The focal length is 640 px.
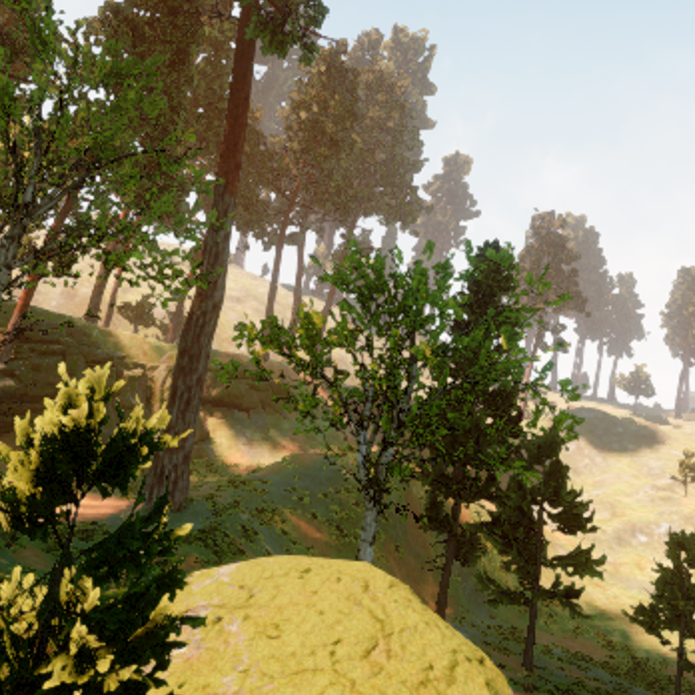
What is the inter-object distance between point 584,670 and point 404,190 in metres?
49.8

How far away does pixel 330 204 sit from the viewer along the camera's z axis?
53.3 m

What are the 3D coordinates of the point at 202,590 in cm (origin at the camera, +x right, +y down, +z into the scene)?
(-193, 301, 867)

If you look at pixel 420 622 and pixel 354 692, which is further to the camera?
pixel 420 622

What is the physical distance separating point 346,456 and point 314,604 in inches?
1021

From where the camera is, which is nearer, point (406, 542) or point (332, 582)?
point (332, 582)

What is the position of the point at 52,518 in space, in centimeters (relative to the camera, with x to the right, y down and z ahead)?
(-252, 140, 547)

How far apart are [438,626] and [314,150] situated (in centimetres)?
5307

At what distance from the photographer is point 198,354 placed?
27.4 meters

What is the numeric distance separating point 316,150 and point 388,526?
117 feet

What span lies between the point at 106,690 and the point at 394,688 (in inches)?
126

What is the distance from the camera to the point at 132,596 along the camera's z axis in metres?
5.75

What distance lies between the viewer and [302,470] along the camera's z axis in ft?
109

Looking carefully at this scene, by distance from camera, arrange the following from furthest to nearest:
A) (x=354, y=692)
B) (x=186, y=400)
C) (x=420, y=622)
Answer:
(x=186, y=400) → (x=420, y=622) → (x=354, y=692)

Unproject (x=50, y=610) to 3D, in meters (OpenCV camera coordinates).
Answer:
(-2.39, 2.03, 5.27)

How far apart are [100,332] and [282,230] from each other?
790 inches

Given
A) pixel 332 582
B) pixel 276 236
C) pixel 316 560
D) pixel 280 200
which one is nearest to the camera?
pixel 332 582

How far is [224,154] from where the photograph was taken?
2763 centimetres

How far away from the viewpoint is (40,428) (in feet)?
16.5

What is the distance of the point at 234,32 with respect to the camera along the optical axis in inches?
1821

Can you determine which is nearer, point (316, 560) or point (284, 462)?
point (316, 560)

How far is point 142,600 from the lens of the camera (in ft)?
18.0

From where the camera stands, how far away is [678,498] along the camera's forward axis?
53802 mm
